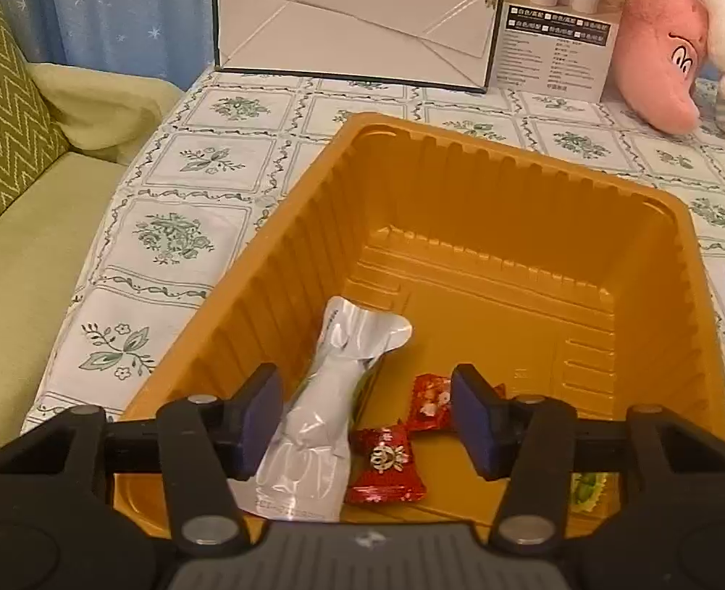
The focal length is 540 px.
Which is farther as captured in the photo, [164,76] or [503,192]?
[164,76]

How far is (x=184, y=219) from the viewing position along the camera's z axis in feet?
1.094

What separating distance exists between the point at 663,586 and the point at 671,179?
1.495 feet

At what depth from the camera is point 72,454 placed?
0.079 m

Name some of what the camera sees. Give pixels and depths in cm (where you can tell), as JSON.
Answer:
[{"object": "white-and-green box", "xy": [355, 11], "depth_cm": 45.3}, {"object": "brown product box", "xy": [565, 11], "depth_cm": 45.5}, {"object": "orange plastic tray", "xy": [456, 192], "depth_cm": 31.9}, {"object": "yellow-green candy", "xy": [588, 489]}, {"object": "silver snack pouch", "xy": [326, 424], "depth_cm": 21.5}, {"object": "pink plush", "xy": [663, 61], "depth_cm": 46.5}]

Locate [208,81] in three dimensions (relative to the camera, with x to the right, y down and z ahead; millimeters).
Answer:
(-151, -204, 480)

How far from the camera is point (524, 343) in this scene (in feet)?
0.942

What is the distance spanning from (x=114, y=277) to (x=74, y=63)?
102.0 centimetres

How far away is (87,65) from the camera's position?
1.020 m

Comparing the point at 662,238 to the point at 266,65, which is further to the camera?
the point at 266,65

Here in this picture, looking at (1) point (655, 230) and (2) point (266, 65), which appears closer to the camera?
(1) point (655, 230)

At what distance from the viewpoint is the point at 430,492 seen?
223 mm

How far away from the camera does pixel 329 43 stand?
474mm

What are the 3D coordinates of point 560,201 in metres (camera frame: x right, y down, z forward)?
(0.118, -0.054, 0.302)

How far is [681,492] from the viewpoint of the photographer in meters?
0.062

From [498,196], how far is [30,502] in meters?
0.295

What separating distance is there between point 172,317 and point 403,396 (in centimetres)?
12.8

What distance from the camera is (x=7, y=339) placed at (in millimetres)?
656
